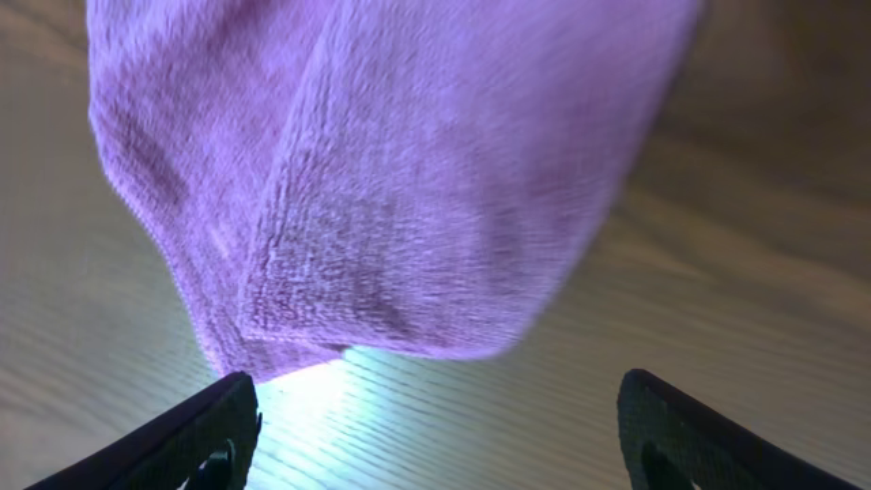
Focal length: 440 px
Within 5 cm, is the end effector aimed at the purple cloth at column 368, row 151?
Yes
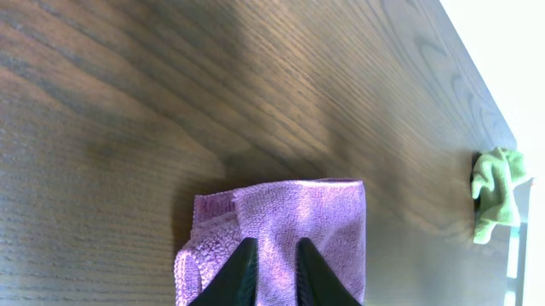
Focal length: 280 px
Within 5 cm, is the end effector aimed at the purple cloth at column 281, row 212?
Yes
